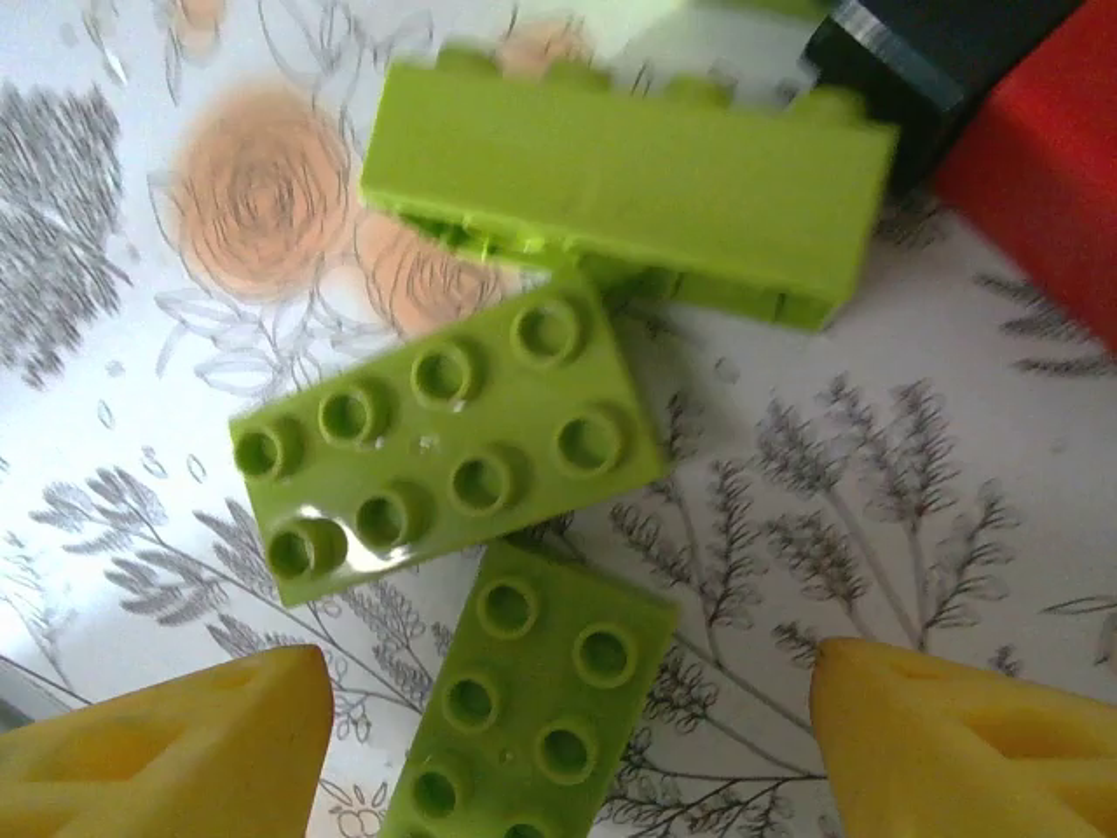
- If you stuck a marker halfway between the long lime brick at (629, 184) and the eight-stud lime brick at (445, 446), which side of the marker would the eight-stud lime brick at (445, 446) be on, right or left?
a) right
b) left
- b) left
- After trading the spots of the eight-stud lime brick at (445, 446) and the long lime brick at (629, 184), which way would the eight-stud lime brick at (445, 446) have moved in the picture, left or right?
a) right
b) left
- a) right
